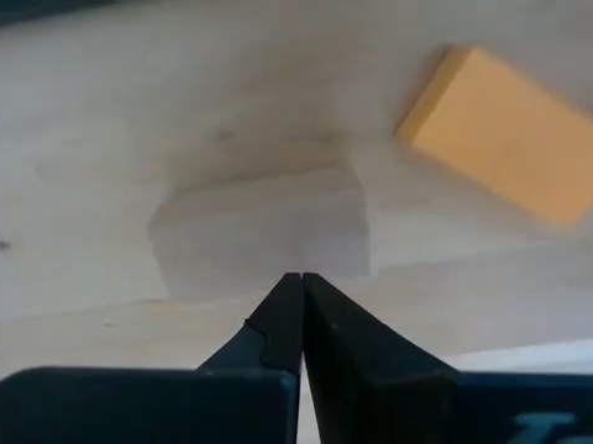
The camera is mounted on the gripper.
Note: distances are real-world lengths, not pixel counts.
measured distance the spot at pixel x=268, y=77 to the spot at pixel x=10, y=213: 4 inches
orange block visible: Yep
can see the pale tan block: Yep
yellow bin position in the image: Yellow bin not visible
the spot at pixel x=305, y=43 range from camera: 5 inches
